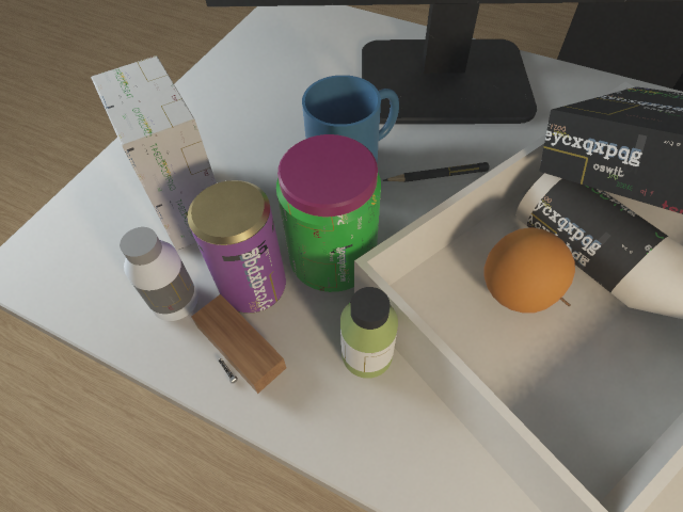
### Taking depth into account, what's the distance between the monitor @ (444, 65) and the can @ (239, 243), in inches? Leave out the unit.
16.6

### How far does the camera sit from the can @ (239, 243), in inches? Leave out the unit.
15.0

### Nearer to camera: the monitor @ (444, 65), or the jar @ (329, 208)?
jar

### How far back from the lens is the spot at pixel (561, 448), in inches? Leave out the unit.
15.8

